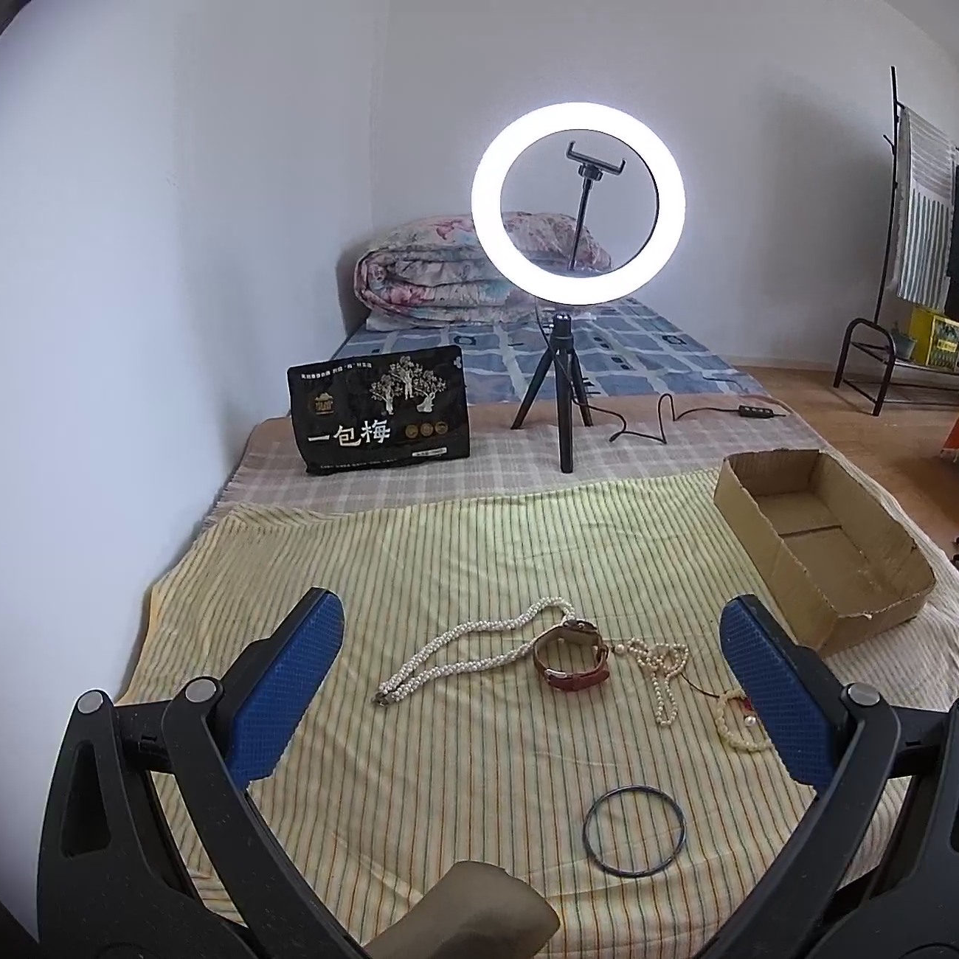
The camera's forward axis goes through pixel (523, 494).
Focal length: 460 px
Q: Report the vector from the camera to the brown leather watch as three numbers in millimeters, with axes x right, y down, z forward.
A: (37, 156, 352)
